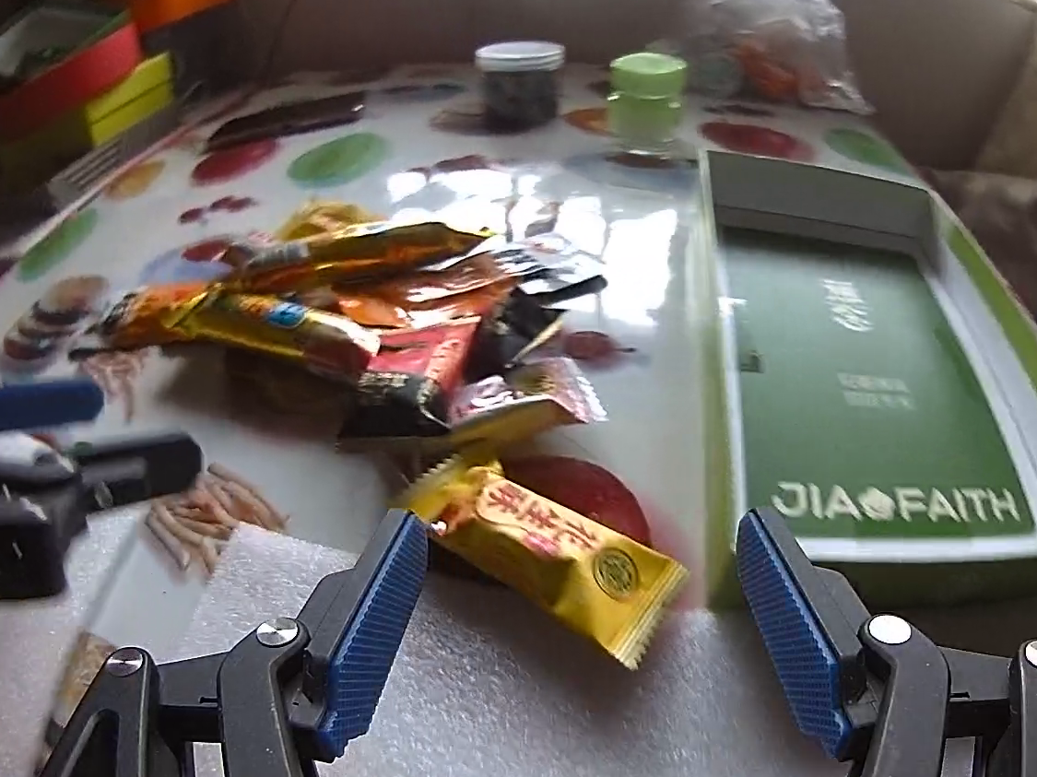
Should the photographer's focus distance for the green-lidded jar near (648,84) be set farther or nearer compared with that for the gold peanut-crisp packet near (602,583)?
Farther.
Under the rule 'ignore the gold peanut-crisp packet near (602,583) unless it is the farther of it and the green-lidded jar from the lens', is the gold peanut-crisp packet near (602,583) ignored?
Yes.
